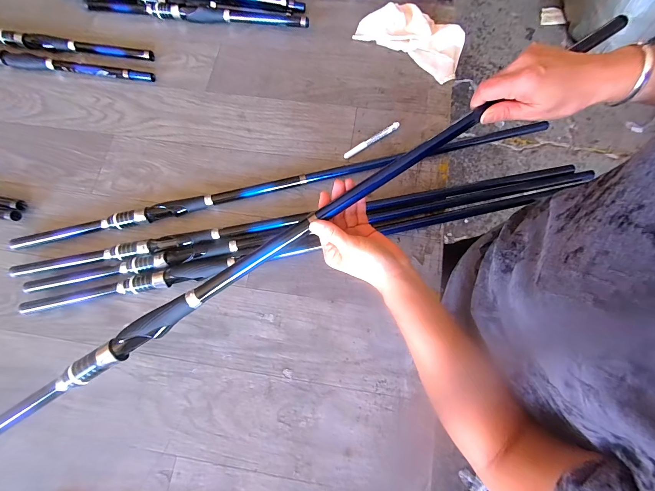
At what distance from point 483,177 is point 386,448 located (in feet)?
4.342

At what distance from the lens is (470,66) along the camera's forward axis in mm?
1548

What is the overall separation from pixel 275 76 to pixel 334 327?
49.7 cm

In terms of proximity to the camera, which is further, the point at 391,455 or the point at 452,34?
the point at 452,34

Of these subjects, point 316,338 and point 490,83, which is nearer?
point 490,83

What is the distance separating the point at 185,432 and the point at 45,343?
0.902 feet

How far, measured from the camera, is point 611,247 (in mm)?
193

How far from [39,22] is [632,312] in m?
1.096

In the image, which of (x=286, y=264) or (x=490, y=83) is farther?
(x=286, y=264)

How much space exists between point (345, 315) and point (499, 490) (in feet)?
0.868

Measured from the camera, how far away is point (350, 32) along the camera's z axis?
62.5cm

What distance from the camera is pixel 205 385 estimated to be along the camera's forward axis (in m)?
0.450

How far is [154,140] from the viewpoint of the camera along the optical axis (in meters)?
0.565

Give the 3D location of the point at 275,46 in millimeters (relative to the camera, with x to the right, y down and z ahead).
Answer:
(-110, -419, 620)

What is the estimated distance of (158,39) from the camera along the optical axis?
0.631 m

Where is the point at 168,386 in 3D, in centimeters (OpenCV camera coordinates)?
(-24.4, 21.6, 45.2)

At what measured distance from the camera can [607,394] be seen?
6.41 inches

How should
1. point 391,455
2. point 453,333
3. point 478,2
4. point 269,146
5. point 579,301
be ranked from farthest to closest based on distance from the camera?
point 478,2
point 269,146
point 391,455
point 453,333
point 579,301

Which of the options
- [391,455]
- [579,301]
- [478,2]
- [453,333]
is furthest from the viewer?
[478,2]

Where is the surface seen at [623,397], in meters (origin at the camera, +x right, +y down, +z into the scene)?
(0.159, 0.081, 0.157)

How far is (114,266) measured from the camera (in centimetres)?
47.9

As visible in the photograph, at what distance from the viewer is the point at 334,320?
1.533 ft

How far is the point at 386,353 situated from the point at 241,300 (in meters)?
0.247
